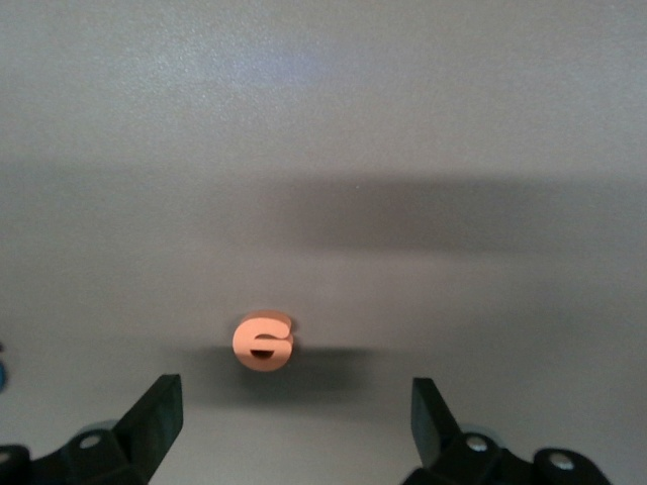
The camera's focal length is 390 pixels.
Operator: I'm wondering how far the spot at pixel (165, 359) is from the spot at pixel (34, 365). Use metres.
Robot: Roughly 0.064 metres.
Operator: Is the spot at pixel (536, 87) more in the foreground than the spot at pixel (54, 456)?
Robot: No.
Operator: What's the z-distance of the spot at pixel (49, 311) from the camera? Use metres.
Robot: Roughly 0.176 metres.
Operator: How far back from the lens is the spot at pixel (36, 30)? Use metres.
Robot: Roughly 0.147 metres.
